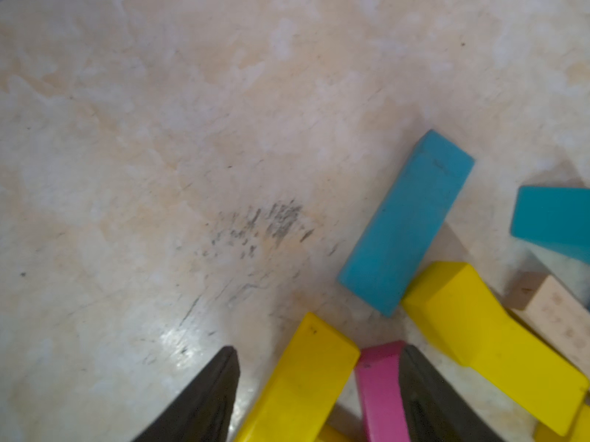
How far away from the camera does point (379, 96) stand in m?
0.14

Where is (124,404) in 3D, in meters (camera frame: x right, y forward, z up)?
(-0.080, 0.126, -0.081)

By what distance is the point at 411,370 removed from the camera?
81 mm

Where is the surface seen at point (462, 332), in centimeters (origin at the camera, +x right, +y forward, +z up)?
(7.1, 10.0, -4.4)

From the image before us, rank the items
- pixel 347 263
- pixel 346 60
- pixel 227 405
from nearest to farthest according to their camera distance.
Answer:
pixel 227 405, pixel 347 263, pixel 346 60

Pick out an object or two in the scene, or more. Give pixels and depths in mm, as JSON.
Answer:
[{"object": "pink block", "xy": [378, 382], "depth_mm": 111}, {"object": "yellow block", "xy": [295, 382], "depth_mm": 113}]

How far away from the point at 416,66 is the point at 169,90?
14.4 cm

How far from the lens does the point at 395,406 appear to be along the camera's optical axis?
0.360 ft

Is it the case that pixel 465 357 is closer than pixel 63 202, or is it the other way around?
pixel 465 357

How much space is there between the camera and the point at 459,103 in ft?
0.46

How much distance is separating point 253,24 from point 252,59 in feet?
0.07

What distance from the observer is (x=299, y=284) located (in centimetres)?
13.1

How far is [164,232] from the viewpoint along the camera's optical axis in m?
0.13

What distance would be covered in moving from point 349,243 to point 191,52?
0.439 feet

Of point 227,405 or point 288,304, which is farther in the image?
point 288,304

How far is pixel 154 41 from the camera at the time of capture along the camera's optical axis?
5.73 inches

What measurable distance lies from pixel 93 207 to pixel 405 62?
18.8 centimetres

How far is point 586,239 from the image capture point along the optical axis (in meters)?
0.11
